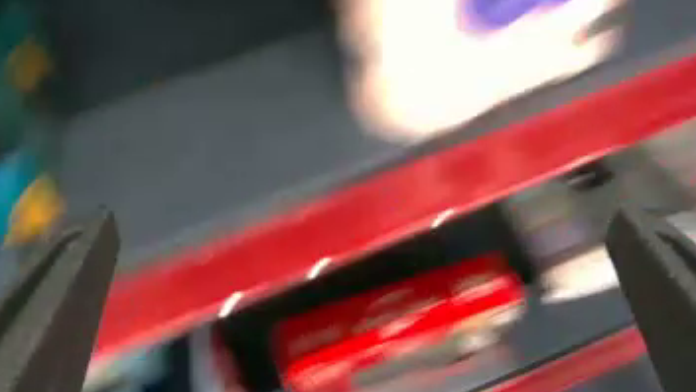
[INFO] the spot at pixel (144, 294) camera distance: 33.7 centimetres
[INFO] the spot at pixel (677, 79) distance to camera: 40.1 centimetres
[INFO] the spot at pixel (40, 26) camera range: 49.8 centimetres
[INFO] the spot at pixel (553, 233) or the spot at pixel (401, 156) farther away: the spot at pixel (553, 233)
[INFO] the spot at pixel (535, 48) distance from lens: 36.2 centimetres
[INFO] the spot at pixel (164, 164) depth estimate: 38.6 centimetres
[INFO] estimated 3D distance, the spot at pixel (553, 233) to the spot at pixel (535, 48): 47.1 centimetres
